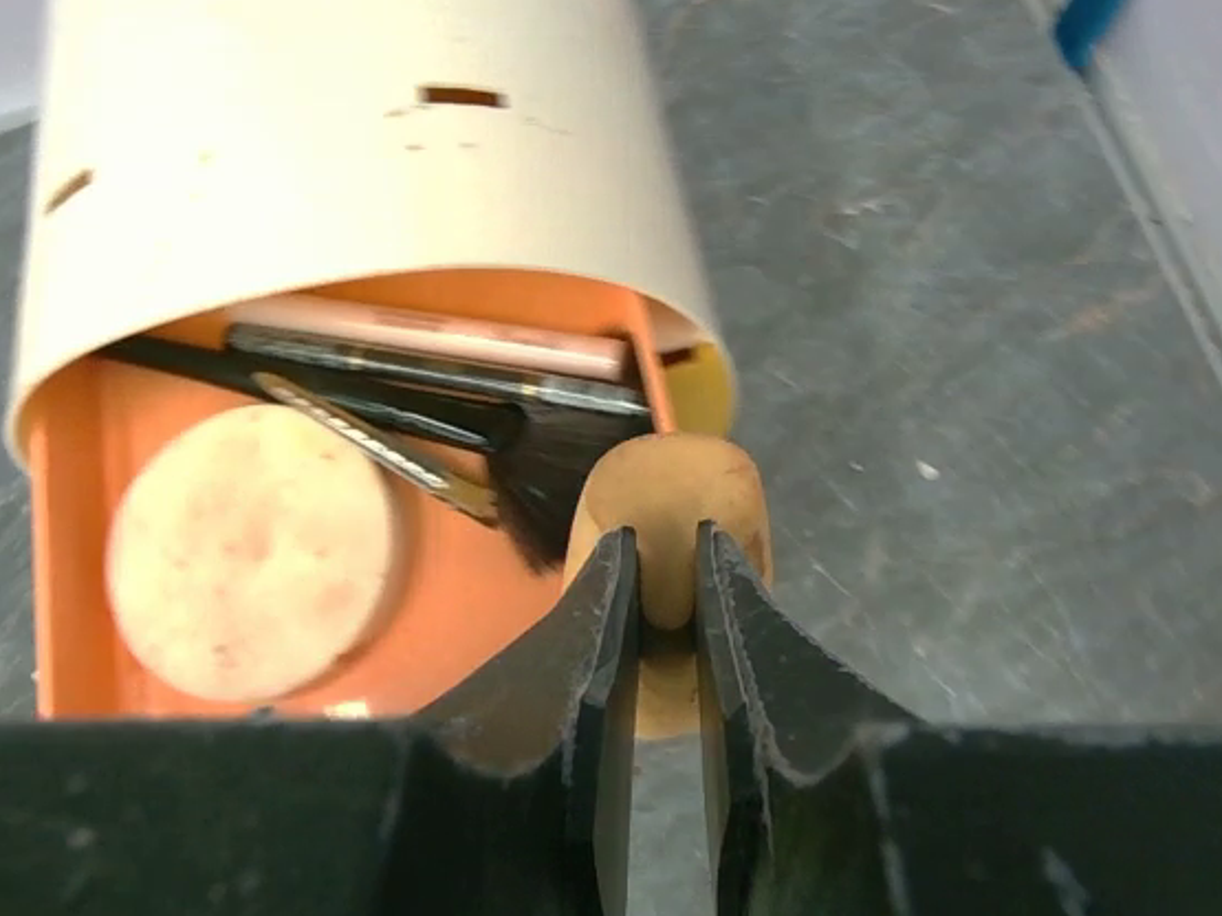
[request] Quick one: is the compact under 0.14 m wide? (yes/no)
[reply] Yes.
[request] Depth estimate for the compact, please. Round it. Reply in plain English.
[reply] In this image, the depth of the compact is roughly 0.28 m.
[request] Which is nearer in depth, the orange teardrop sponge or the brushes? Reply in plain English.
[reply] Of the brushes and the orange teardrop sponge, the one nearer the lens is the orange teardrop sponge.
